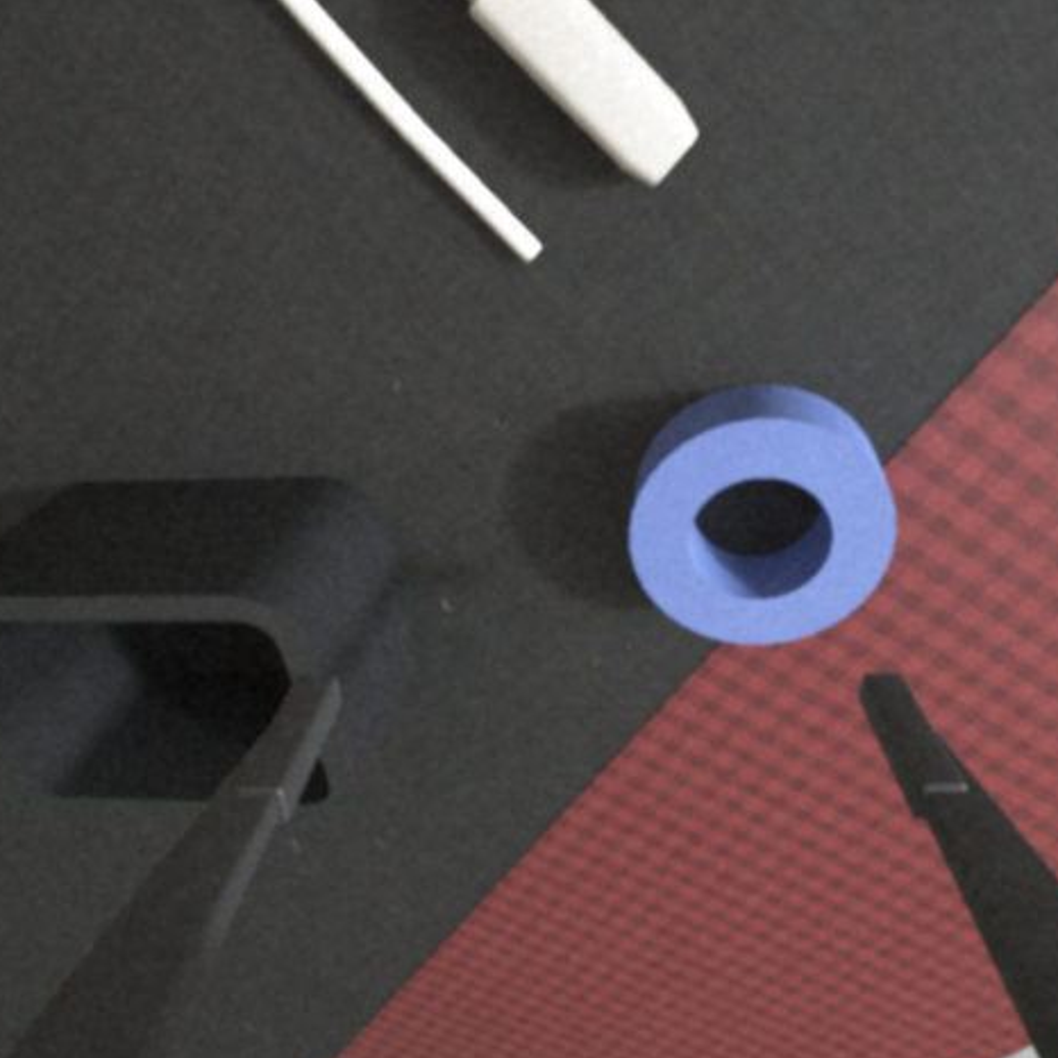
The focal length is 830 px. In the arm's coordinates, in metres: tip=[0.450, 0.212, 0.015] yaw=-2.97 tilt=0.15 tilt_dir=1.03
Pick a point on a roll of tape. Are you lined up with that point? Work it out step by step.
Roll of tape: pixel (788, 575)
Spot straight below the gripper: (623, 524)
Offset right in the picture ~ 0.041 m
Offset up in the picture ~ -0.005 m
Picture right, in the arm's axes = (cos(yaw), sin(yaw)) = (cos(-2.97), sin(-2.97)) = (-0.985, -0.171)
Picture up, in the arm's axes = (-sin(yaw), cos(yaw)) = (0.171, -0.985)
Move = offset right * picture right + offset up * picture up = 0.041 * (-0.985, -0.171) + (-0.005) * (0.171, -0.985) = (-0.041, -0.002) m
Target = tip + move = (0.450, 0.212) + (-0.041, -0.002) = (0.409, 0.210) m
Length of the move = sqrt((-0.041)**2 + (-0.002)**2) = 0.041 m
Lined up (within 0.02 m)? 0.041 >= 0.02, so no
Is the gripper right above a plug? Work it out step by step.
Plug: pixel (577, 60)
Spot straight below the gripper: (623, 524)
Offset right in the picture ~ -0.008 m
Offset up in the picture ~ 0.099 m
Picture right, in the arm's axes = (cos(yaw), sin(yaw)) = (cos(-2.97), sin(-2.97)) = (-0.985, -0.171)
Picture up, in the arm's axes = (-sin(yaw), cos(yaw)) = (0.171, -0.985)
Move = offset right * picture right + offset up * picture up = -0.008 * (-0.985, -0.171) + 0.099 * (0.171, -0.985) = (0.025, -0.096) m
Target = tip + move = (0.450, 0.212) + (0.025, -0.096) = (0.475, 0.116) m
Length of the move = sqrt(0.025**2 + (-0.096)**2) = 0.099 m
Lined up (within 0.02 m)? 0.099 >= 0.02, so no
